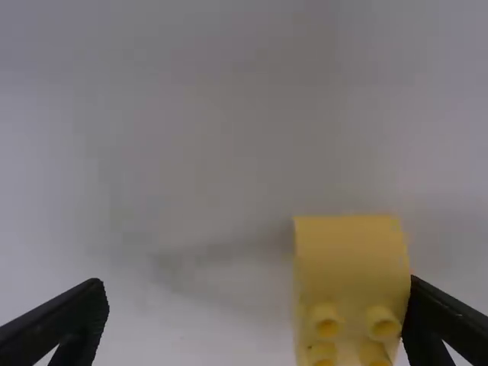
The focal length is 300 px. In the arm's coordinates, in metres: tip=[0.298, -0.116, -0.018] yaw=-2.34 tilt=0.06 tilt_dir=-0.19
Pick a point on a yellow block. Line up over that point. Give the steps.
Yellow block: at (351, 274)
Going straight down, the gripper lands at: (253, 263)
Gap right in the picture: about 0.028 m
Gap up in the picture: about 0.012 m, ignoring height (the point only appears below the landing spot because of the viewpoint)
Picture right, in the arm's axes = (cos(yaw), sin(yaw)) = (cos(-2.34), sin(-2.34)) = (-0.696, -0.718)
Picture up, in the arm's axes = (-sin(yaw), cos(yaw)) = (0.718, -0.696)
Move = gap right * picture right + gap up * picture up = 0.028 * (-0.696, -0.718) + 0.012 * (0.718, -0.696) = (-0.011, -0.028) m
New position = tip + move = (0.298, -0.116) + (-0.011, -0.028) = (0.287, -0.144) m
Length of the move = sqrt((-0.011)^2 + (-0.028)^2) = 0.030 m
Already lined up (within 0.02 m)? 0.030 >= 0.02, so no
